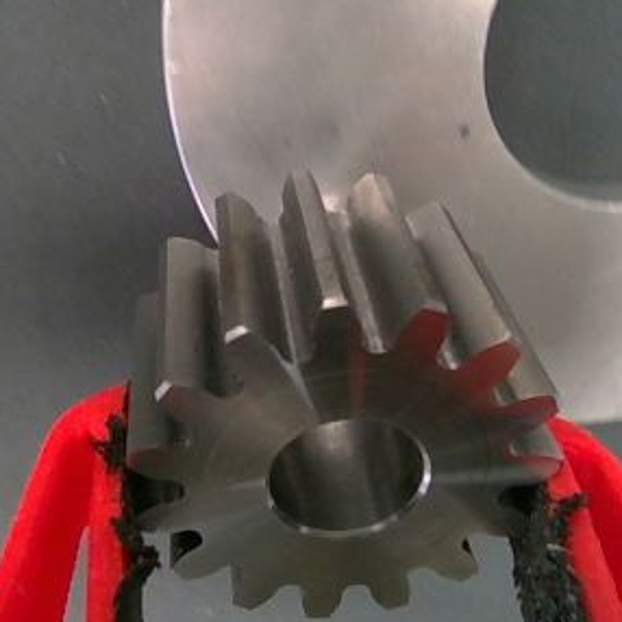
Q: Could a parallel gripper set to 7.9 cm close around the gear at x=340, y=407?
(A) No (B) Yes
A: B
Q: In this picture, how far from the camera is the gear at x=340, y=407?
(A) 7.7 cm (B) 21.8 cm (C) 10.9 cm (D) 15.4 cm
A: A
